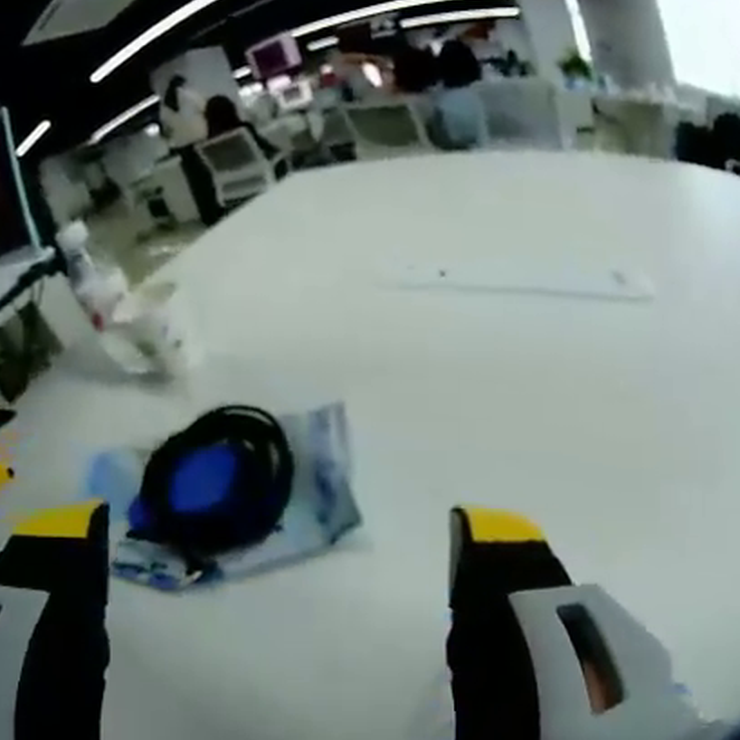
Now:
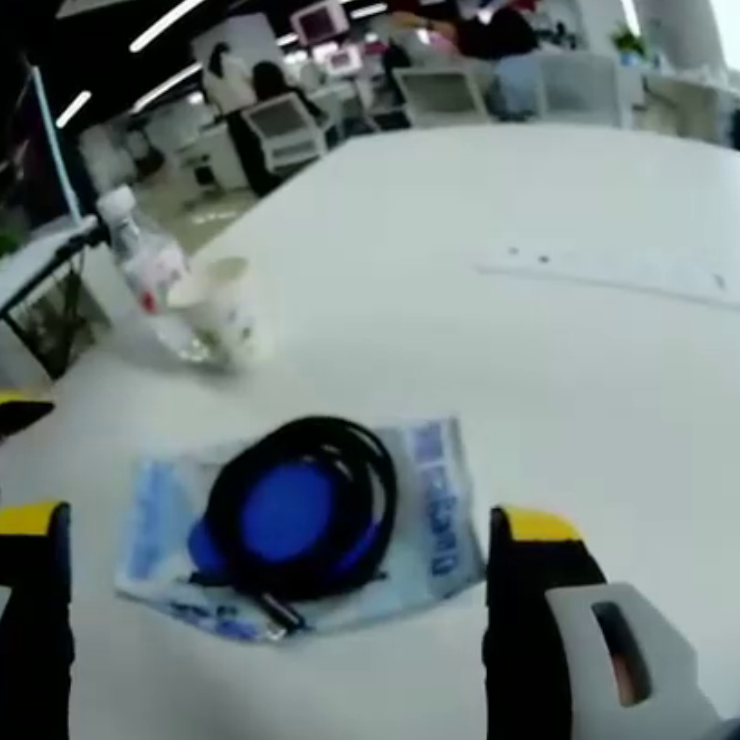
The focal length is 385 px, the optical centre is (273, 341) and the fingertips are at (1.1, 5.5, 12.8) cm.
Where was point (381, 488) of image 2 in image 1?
[279, 460]
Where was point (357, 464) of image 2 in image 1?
[261, 442]
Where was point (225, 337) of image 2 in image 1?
[161, 348]
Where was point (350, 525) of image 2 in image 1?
[254, 491]
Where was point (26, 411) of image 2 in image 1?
out of view
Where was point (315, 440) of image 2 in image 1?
[228, 425]
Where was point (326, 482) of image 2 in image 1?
[236, 458]
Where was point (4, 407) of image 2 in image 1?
out of view
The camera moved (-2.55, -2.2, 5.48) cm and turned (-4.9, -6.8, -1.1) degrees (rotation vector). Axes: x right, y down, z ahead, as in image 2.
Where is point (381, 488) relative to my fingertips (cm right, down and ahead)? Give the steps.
In image 1: (279, 460)
Lens distortion: too large to triangulate
Depth by eye ~ 18.1 cm
Right of the camera ~ 5.5 cm
Down from the camera ~ 7.5 cm
From the fingertips = (right, down, depth) - fingertips = (5.5, 7.5, 18.1) - (1.1, 5.5, 12.8) = (4.4, 2.0, 5.3) cm
Between the fingers? no
